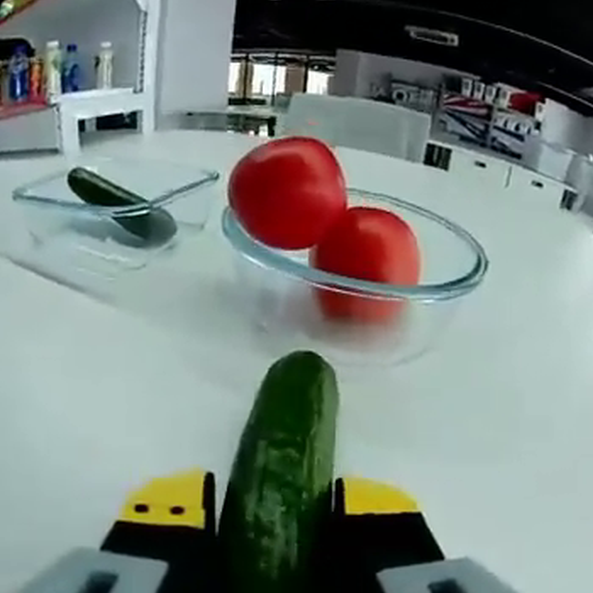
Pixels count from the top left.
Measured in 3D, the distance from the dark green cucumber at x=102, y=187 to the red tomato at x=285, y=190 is 23.1 centimeters.
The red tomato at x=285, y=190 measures 6.2 centimeters across.
